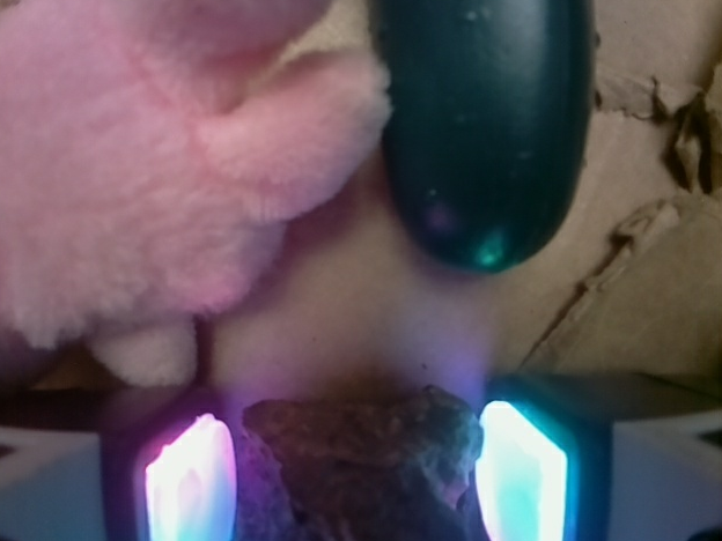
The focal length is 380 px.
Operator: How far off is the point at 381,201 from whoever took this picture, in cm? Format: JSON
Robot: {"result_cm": 5.9}
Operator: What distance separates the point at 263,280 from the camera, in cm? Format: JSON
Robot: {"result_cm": 6.0}
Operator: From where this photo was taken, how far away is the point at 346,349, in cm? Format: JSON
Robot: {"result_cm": 6.1}
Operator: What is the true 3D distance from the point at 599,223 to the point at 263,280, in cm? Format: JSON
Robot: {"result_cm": 5.3}
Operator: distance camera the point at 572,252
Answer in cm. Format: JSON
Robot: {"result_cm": 5.9}
